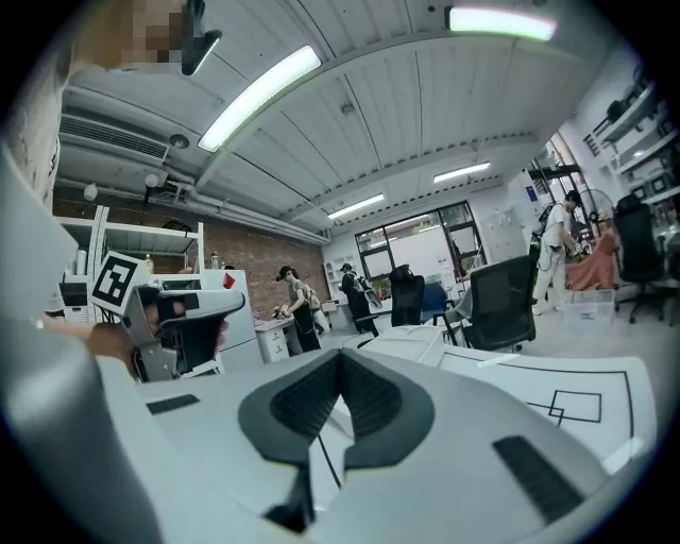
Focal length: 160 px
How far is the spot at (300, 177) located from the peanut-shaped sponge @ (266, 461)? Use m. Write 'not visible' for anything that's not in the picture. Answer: not visible
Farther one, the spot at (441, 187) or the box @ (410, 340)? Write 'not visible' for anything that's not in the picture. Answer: the spot at (441, 187)
